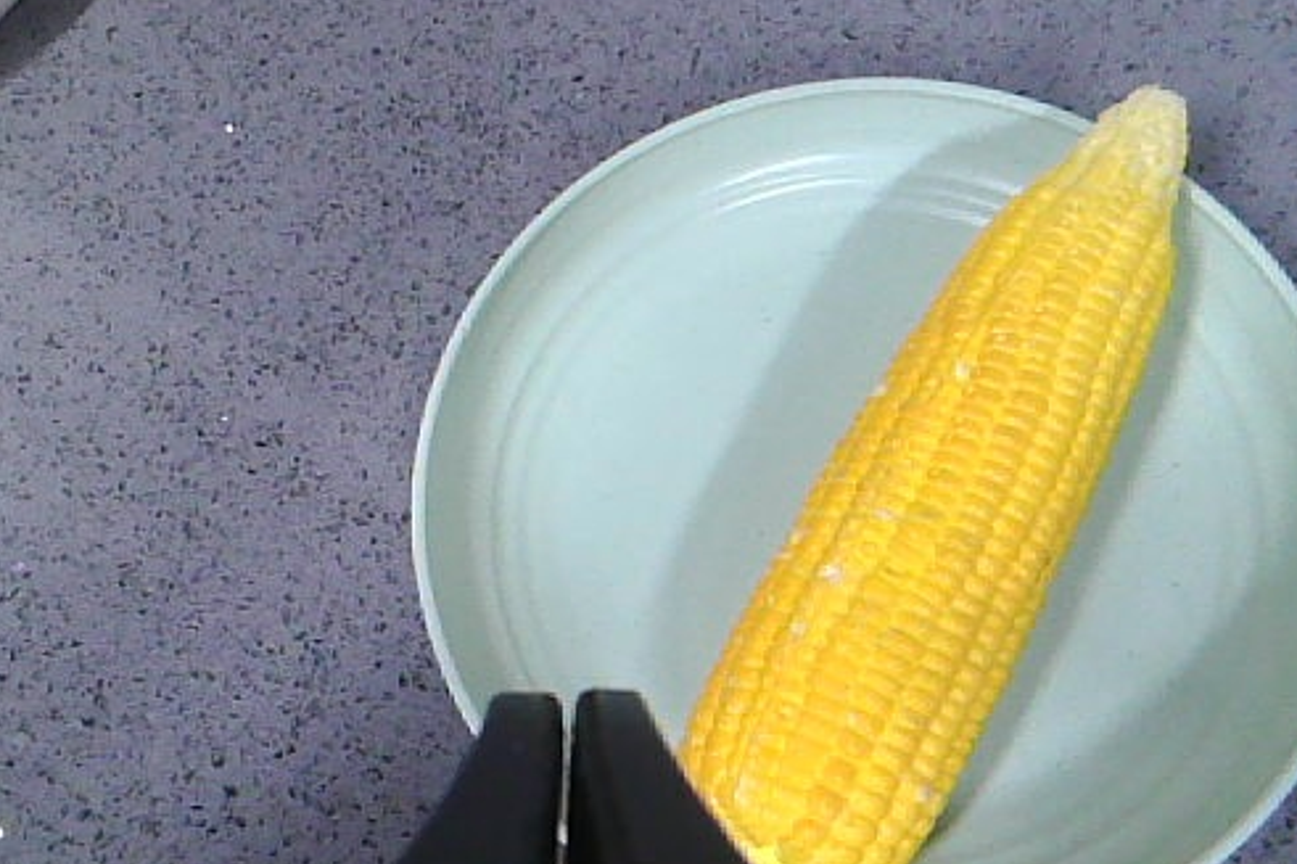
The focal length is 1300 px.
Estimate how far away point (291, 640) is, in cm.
29.6
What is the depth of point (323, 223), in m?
0.333
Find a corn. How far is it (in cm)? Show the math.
Position in the image: (867, 661)
Endpoints: (852, 427), (1068, 538)
Size in pixels = sqrt((1068 - 852)**2 + (538 - 427)**2) = 243 px
Actual size ~ 4.3 cm
Depth = focal length * actual size / size in pixels = 1300 * 4.3 / 243 = 23.0 cm
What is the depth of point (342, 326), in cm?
32.2
